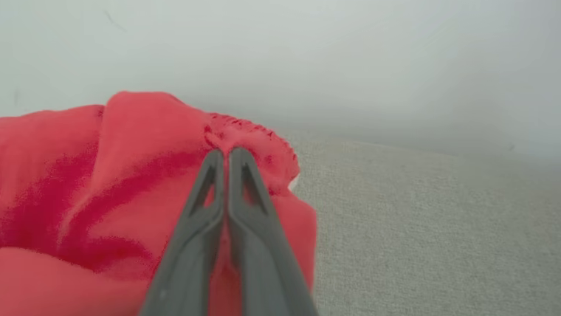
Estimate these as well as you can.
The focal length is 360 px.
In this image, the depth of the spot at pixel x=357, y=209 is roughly 0.320 metres.
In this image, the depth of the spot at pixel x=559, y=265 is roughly 0.314 metres.
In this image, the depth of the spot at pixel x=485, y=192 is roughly 0.361 metres.
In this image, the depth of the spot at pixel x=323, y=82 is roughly 0.480 metres.
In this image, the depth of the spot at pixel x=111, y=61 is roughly 0.466 metres.
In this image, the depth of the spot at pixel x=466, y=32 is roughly 0.427 metres.
